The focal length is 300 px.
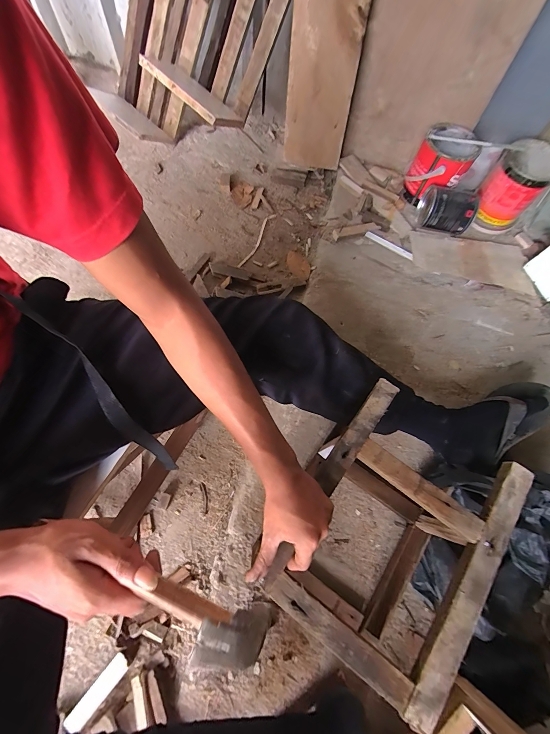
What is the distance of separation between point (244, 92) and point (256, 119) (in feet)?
0.74

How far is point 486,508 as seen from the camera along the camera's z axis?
41.5cm

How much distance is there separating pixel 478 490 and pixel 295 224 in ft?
2.70

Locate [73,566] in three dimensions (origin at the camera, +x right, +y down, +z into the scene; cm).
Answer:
(-16.6, 16.4, 24.6)

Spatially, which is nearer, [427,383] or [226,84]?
[427,383]

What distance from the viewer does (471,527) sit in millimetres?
400

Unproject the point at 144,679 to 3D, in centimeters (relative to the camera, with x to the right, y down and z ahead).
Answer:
(-21.7, 52.0, 49.7)

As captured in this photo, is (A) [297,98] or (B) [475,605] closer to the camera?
(B) [475,605]

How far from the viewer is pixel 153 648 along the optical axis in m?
0.53

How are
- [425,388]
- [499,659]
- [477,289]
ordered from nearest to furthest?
[499,659], [425,388], [477,289]

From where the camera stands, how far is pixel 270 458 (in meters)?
0.36

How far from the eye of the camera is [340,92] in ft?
2.63

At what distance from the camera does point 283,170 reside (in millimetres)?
985

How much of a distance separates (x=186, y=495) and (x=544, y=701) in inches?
25.64

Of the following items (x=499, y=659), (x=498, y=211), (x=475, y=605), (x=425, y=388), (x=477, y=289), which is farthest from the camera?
(x=498, y=211)

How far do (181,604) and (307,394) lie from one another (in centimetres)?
34.5

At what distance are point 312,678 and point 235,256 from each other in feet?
3.04

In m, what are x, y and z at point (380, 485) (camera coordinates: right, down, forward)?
(0.211, 0.237, 0.597)

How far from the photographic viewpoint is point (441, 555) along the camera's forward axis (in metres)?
0.55

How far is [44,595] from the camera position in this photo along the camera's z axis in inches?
9.73

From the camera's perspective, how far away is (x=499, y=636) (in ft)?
1.61

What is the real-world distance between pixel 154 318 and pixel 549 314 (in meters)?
1.02

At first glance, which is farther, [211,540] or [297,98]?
[297,98]
